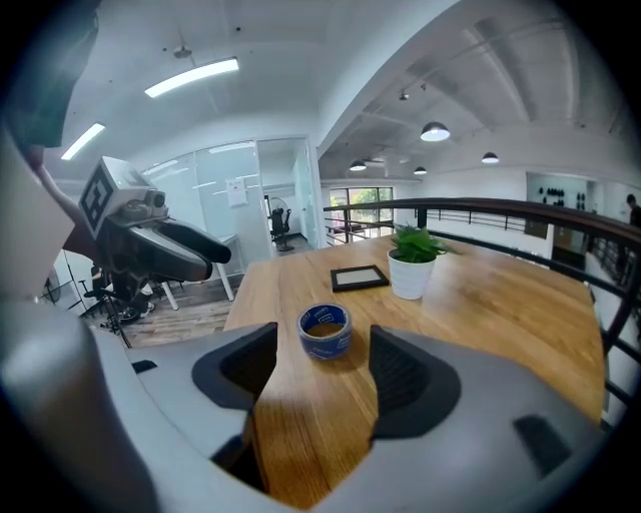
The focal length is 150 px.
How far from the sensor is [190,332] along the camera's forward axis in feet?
3.960

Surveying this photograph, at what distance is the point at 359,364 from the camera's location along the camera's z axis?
0.626ft

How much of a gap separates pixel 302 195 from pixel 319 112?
1.794m

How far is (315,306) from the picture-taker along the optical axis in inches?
10.63

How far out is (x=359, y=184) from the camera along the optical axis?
17.382 ft

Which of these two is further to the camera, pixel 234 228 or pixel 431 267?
pixel 234 228

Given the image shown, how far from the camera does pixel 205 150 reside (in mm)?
1924

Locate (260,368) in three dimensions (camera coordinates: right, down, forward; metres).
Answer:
(-0.035, 0.065, 0.069)

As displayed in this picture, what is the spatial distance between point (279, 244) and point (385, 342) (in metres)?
4.474

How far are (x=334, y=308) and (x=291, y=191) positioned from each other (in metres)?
4.750

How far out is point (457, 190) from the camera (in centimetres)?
397.6

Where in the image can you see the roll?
(327, 332)

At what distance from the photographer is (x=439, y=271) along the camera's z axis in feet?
1.331

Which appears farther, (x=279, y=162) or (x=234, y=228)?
(x=279, y=162)

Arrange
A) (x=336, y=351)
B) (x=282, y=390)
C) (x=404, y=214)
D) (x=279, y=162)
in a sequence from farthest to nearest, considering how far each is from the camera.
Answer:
(x=404, y=214) > (x=279, y=162) > (x=336, y=351) > (x=282, y=390)

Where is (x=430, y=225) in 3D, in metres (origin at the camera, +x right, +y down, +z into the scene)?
(4.607, -1.160, 5.643)

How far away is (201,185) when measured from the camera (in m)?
2.064

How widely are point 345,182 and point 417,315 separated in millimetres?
5543
